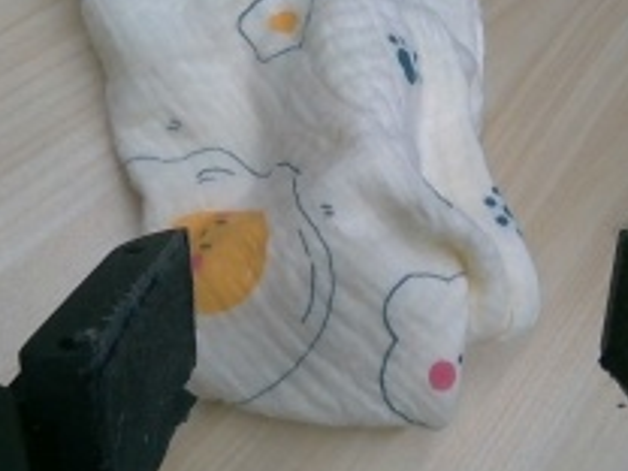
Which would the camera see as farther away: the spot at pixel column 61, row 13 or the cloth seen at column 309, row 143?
The spot at pixel column 61, row 13 is the more distant one.

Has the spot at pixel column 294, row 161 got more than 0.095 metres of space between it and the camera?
yep

